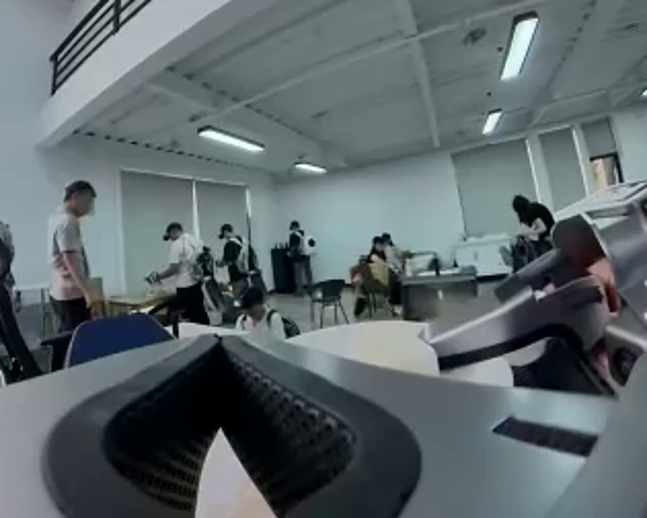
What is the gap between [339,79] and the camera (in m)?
2.901

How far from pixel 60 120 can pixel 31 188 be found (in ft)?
3.199

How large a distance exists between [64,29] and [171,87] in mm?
2482

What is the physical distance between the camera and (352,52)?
2.419 meters

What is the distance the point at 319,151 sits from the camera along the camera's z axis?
17.063 feet

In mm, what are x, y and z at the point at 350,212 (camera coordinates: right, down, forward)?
(535, -884, 6223)

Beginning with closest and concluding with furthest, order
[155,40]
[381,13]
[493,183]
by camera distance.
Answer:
[155,40] < [381,13] < [493,183]

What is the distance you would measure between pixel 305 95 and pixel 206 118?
1.133 metres

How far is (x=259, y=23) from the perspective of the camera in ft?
5.825

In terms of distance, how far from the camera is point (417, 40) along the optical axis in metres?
2.064

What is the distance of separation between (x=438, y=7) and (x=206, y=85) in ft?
6.951

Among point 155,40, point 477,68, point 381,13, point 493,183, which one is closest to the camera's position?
point 155,40

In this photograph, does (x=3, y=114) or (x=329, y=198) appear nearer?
(x=3, y=114)

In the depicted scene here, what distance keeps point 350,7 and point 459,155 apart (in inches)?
192.36

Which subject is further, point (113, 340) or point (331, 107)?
point (331, 107)

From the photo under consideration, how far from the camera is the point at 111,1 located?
1.833 m

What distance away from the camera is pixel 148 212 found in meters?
3.965

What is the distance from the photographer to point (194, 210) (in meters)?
4.864

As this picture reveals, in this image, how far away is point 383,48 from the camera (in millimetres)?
2175

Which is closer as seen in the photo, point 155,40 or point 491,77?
point 155,40

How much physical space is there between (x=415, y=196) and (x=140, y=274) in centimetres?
494.8

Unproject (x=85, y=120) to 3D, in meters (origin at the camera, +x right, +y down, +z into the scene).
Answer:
(-2.108, -1.215, 2.045)

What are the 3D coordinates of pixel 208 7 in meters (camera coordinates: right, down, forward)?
(-0.548, -1.386, 1.274)
